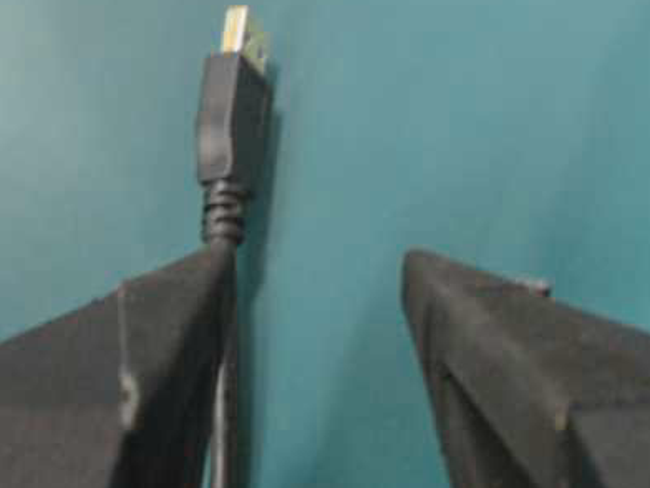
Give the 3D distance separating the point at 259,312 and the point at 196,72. 0.057 m
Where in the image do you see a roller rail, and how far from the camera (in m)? not in the image
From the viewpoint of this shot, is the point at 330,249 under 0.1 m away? no
